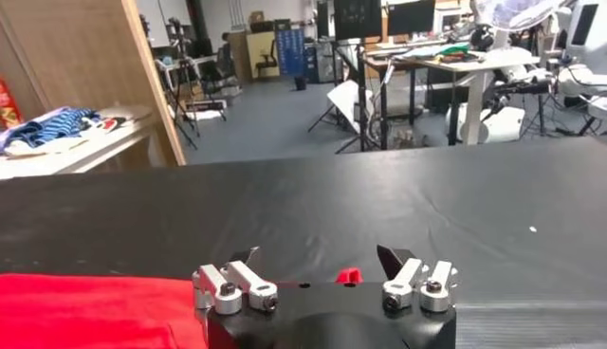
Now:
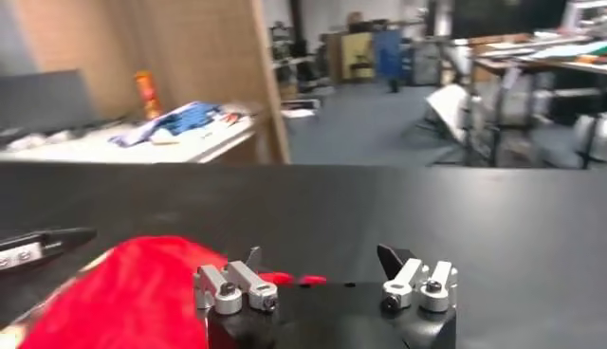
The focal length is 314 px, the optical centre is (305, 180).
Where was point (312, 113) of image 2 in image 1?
[220, 114]
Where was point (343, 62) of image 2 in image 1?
[250, 61]
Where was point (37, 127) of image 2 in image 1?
out of view
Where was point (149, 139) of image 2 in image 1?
[3, 152]
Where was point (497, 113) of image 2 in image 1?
[382, 106]
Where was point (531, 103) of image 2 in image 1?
[414, 96]
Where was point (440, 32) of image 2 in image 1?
[330, 33]
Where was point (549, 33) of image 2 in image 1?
[422, 35]
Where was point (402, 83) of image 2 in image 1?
[307, 81]
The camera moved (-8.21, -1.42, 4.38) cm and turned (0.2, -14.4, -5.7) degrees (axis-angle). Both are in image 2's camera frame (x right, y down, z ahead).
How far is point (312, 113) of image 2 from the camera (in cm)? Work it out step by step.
Same point in image 1: (220, 114)
Lens distortion: small
Corrected for the turn = (220, 114) rotated by (-0.2, 14.4, 5.7) degrees = (307, 113)
Disparity in x = 307 - 312 = -5 px, too small to triangulate
Estimated depth ~ 476.5 cm
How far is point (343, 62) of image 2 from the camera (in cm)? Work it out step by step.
Same point in image 1: (250, 61)
Lens distortion: small
Corrected for the turn = (250, 61) rotated by (-0.2, 14.4, 5.7) degrees = (341, 62)
Disparity in x = 341 - 343 = -2 px, too small to triangulate
Estimated depth ~ 676.0 cm
